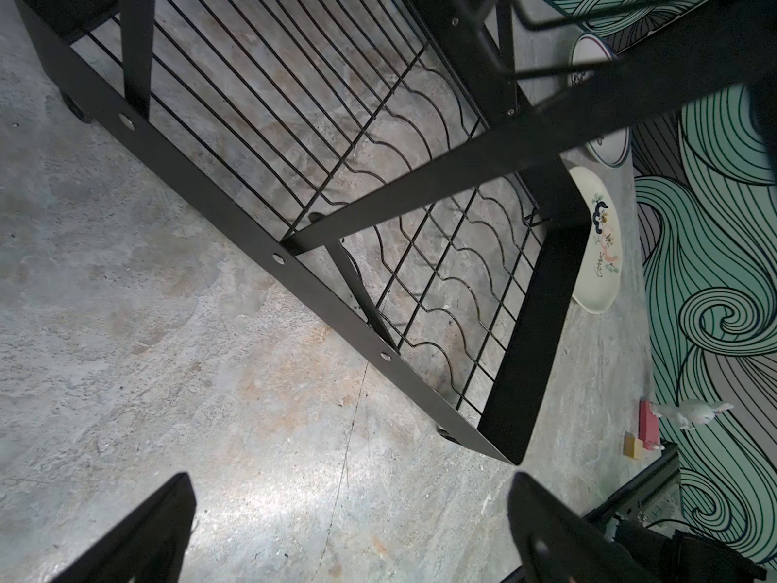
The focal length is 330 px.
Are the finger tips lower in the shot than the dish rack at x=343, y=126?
Yep
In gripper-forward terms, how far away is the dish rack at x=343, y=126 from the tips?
10.0 inches
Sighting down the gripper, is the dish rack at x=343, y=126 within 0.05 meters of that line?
Nope
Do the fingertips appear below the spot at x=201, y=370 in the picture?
Yep
